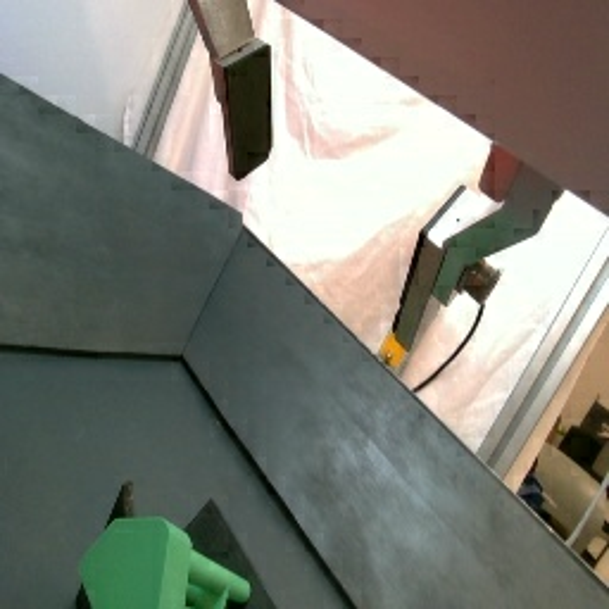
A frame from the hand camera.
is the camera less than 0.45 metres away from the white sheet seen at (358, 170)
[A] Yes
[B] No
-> [B]
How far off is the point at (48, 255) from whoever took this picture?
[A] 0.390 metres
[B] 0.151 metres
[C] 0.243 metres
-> [A]
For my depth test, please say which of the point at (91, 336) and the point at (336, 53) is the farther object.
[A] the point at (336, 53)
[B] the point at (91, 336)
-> [A]
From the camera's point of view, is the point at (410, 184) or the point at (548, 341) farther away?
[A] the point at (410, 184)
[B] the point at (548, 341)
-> [A]
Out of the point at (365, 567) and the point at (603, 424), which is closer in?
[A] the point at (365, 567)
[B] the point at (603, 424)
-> [A]
